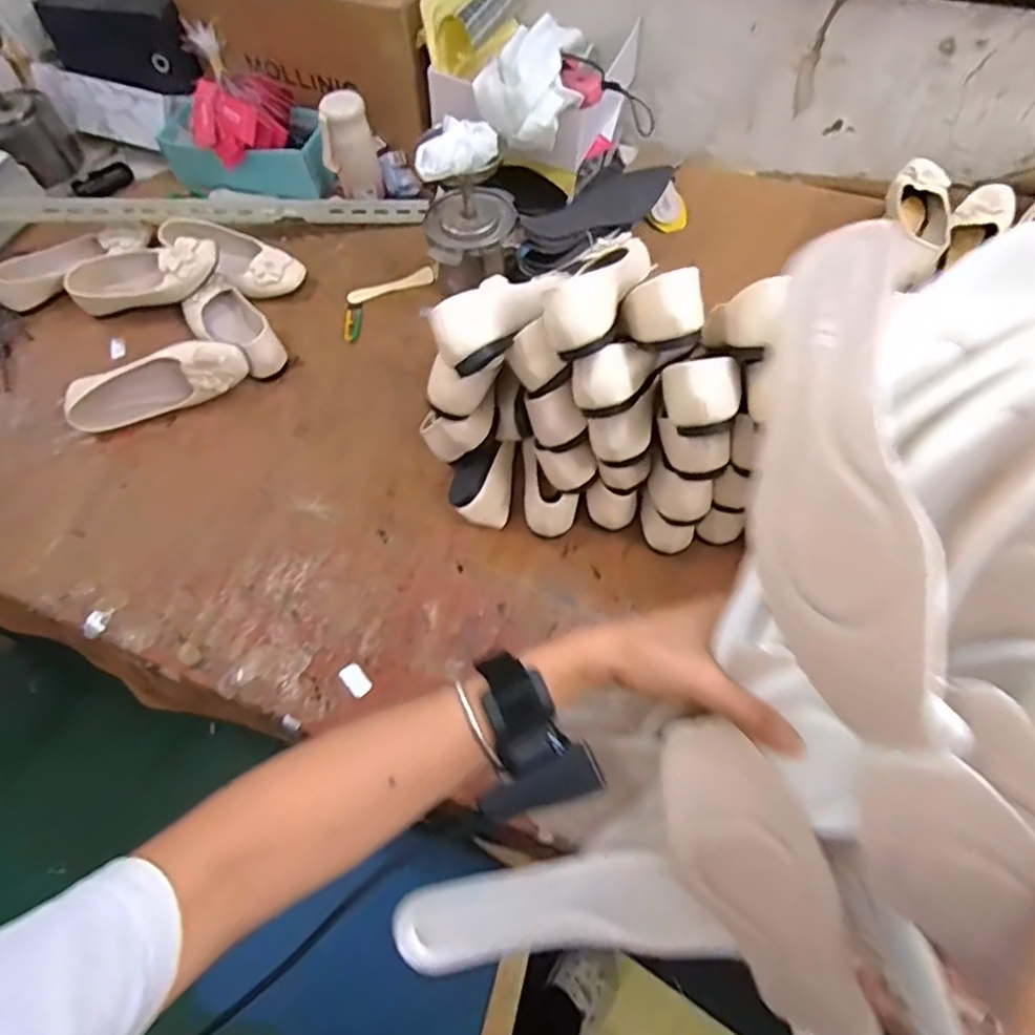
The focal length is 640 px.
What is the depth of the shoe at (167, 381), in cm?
93.8
